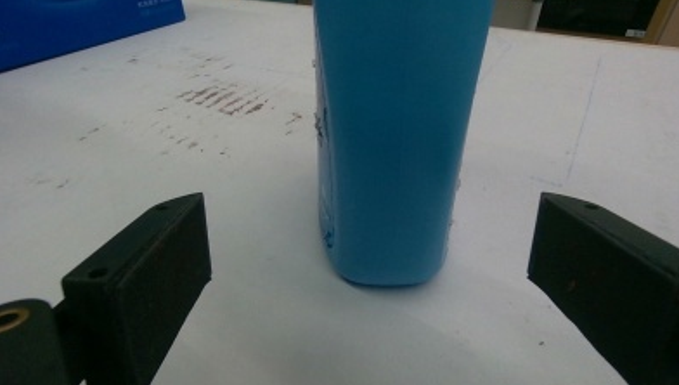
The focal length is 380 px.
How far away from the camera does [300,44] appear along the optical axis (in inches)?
14.68

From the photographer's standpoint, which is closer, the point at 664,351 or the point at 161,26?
the point at 664,351

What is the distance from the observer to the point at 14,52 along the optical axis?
33.9 centimetres

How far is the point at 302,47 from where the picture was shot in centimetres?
36.2

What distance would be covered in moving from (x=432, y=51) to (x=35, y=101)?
1.065 feet

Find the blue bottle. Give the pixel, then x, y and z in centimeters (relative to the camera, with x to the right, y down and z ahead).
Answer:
(397, 129), at (1.5, -1.6, 9.6)

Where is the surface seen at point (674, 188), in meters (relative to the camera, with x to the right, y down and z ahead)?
(0.156, -0.002, 0.175)

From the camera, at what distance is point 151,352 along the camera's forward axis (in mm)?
67

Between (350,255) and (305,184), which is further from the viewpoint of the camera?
(305,184)

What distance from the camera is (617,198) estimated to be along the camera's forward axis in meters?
0.171

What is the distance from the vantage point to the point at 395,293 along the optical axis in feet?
0.438

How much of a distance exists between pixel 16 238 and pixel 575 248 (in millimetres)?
209

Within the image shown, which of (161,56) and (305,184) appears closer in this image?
(305,184)

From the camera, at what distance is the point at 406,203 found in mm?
109

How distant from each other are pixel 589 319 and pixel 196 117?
240mm

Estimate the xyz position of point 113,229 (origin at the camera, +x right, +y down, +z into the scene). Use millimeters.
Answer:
(-100, 16, 165)

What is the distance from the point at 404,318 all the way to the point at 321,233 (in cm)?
4.8

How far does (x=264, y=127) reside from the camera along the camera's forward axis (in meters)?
0.236
